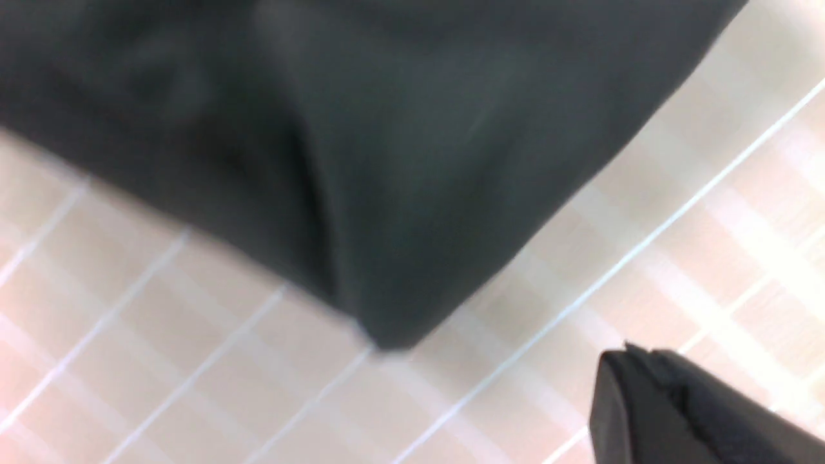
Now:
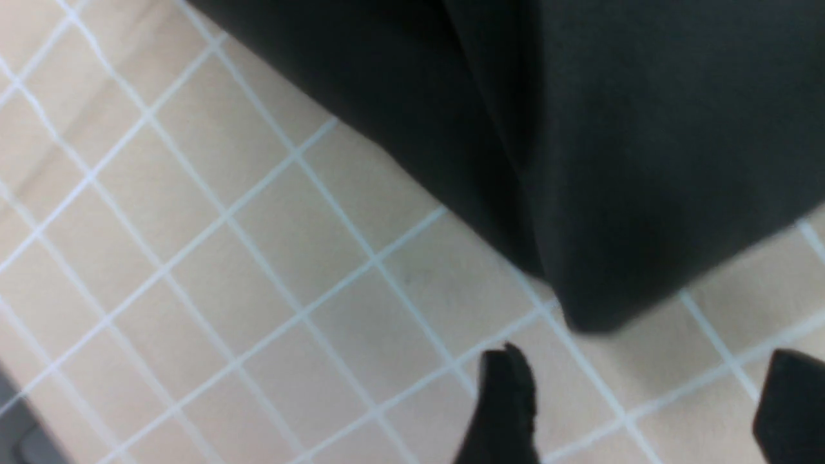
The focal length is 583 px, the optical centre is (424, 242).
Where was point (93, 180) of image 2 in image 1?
out of view
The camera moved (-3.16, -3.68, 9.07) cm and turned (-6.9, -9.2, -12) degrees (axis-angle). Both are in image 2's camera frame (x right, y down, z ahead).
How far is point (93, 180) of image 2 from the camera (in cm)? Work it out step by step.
In image 1: out of view, so can't triangulate
Depth by eye ≈ 19.7 cm
